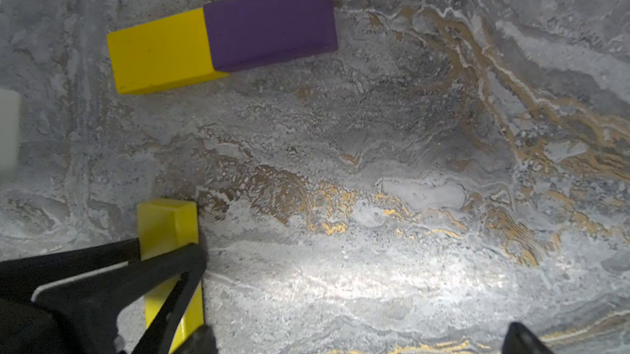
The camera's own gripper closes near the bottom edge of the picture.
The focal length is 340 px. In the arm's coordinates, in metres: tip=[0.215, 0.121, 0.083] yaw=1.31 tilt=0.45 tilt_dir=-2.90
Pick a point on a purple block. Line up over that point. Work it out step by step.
Purple block: at (270, 24)
Spot straight below the gripper: (401, 246)
Gap right in the image ~ -0.060 m
Gap up in the image ~ 0.100 m
Image right, in the arm's axes = (cos(yaw), sin(yaw)) = (cos(1.31), sin(1.31)) = (0.258, 0.966)
Image up, in the arm's axes = (-sin(yaw), cos(yaw)) = (-0.966, 0.258)
Move = gap right * image right + gap up * image up = -0.060 * (0.258, 0.966) + 0.100 * (-0.966, 0.258) = (-0.112, -0.032) m
Goal = tip + move = (0.215, 0.121) + (-0.112, -0.032) = (0.103, 0.089) m
Length of the move = sqrt((-0.112)**2 + (-0.032)**2) = 0.116 m
Lined up before the move (within 0.02 m)? 0.116 >= 0.02, so no
